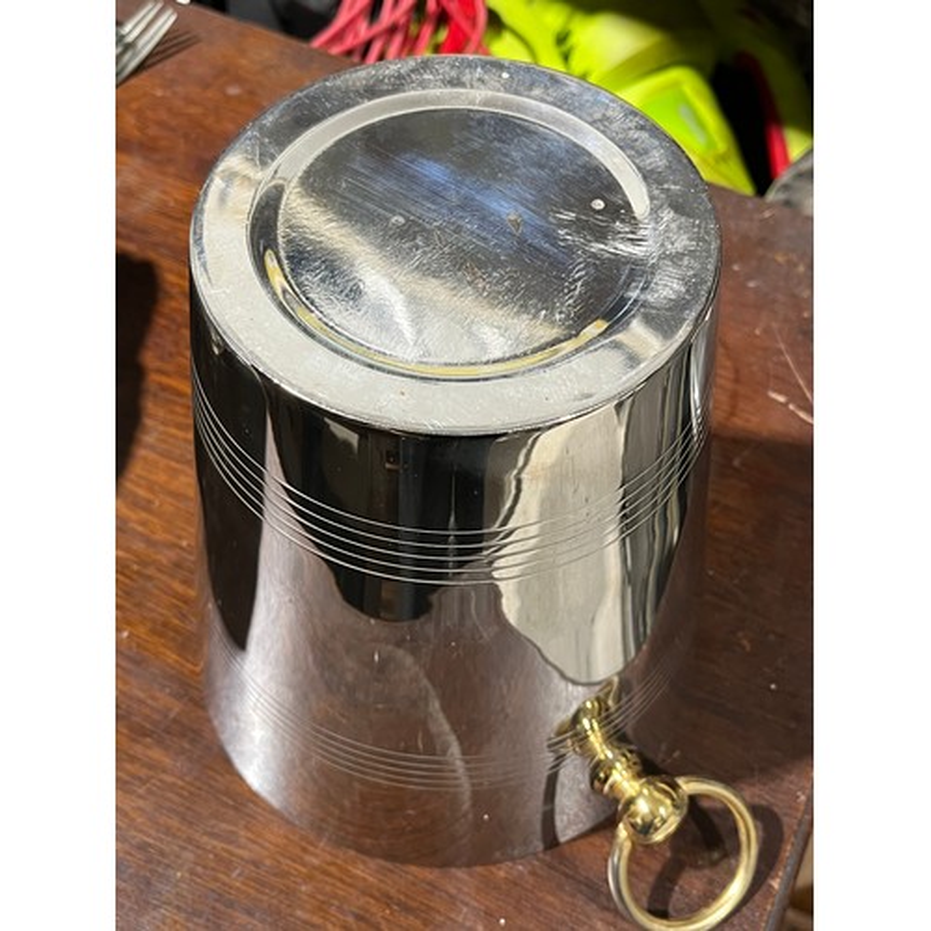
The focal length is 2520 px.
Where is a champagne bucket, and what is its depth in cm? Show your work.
Location: (447, 447)
Edge pixels: (419, 861), (470, 62)
Span in pixels = sqrt((470 - 419)^2 + (861 - 62)^2) = 801 px
Real span ≈ 24.0 cm
Distance from the camera = focal length * real span / span in pixels = 2520 * 24.0 / 801 = 75.5 cm
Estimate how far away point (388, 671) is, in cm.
76.9
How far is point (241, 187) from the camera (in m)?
0.761
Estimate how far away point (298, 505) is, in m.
0.742
